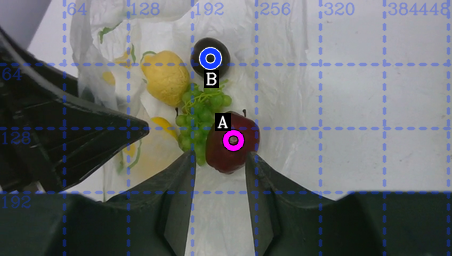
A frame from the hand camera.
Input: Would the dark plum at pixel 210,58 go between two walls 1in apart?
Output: No.
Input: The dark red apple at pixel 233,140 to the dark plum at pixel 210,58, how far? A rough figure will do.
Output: It comes to 5in.
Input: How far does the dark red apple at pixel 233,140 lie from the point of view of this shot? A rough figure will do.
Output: Around 12in.
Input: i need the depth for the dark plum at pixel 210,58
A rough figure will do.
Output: I'd estimate 14in.
